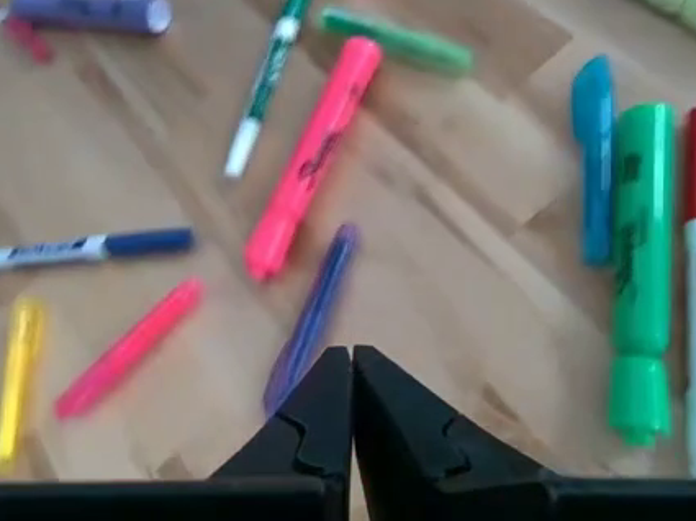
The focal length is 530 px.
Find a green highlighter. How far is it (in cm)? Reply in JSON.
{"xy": [642, 241], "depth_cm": 18.4}
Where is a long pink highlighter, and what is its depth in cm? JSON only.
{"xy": [271, 240], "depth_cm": 23.2}
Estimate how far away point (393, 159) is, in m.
0.241
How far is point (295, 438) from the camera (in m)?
0.067
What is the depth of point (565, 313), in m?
0.200
